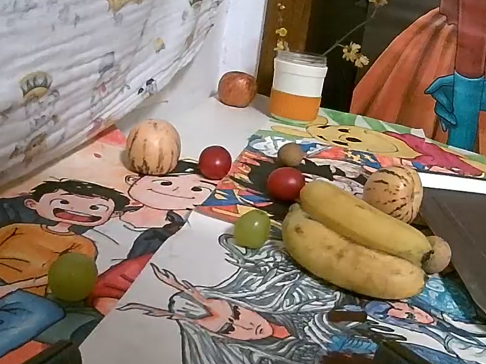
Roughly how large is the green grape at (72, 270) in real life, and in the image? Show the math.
True size ≈ 2.6 cm
Opposite edges: (72, 252), (72, 301)
Size in pixels = 301 - 252 = 49 px
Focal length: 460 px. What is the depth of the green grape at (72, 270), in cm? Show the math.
Depth = focal length × true size / size in pixels = 460 × 2.6 / 49 = 24.4 cm
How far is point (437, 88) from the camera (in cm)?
90.4
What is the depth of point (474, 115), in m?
0.904
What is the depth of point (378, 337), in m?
0.230
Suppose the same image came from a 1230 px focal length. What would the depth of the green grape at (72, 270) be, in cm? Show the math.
Depth = focal length × true size / size in pixels = 1230 × 2.6 / 49 = 65.3 cm
